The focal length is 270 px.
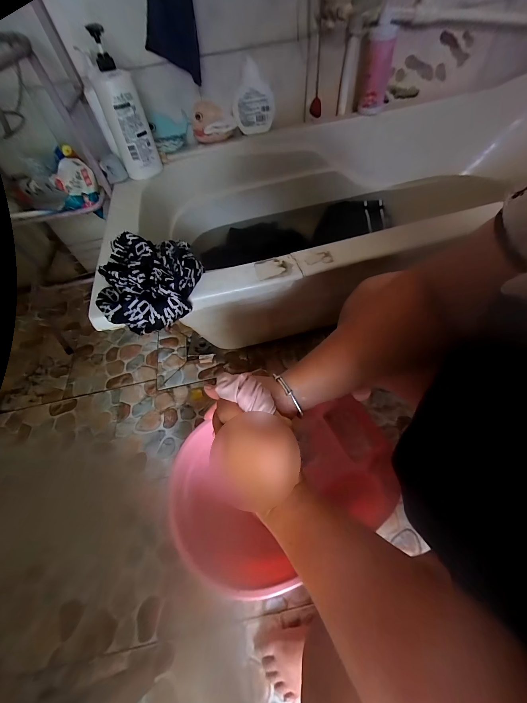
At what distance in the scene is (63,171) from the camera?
0.735m

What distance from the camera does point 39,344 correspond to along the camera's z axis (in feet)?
3.446

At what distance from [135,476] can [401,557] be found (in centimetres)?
68.4

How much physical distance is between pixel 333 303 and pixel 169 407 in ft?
1.828

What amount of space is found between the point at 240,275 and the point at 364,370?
0.969ft

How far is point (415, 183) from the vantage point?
1.072 meters

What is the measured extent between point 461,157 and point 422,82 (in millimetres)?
307

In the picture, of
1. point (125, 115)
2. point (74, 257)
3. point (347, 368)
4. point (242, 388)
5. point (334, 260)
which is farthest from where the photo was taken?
point (74, 257)

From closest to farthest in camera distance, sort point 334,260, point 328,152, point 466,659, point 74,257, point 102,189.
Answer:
1. point 466,659
2. point 334,260
3. point 102,189
4. point 328,152
5. point 74,257

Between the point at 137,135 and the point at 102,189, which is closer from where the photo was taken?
the point at 137,135

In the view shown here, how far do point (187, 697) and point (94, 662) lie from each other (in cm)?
19.0

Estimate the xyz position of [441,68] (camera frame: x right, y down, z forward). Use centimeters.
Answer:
(56.8, -90.1, 87.5)

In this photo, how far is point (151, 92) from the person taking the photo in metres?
0.815

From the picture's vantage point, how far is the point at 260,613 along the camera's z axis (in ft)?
1.781

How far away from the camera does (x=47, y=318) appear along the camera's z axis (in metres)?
1.069

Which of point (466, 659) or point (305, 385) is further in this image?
point (305, 385)

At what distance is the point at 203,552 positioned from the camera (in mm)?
522

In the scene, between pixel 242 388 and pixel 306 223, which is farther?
pixel 306 223

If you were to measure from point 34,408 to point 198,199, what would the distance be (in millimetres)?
871

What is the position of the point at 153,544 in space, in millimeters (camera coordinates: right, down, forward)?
(-252, 443, 631)

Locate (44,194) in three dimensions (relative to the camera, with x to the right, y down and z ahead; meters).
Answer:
(-0.656, -0.470, 0.823)

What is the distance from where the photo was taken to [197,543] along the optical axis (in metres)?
0.529

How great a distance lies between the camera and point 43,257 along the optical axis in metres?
1.066
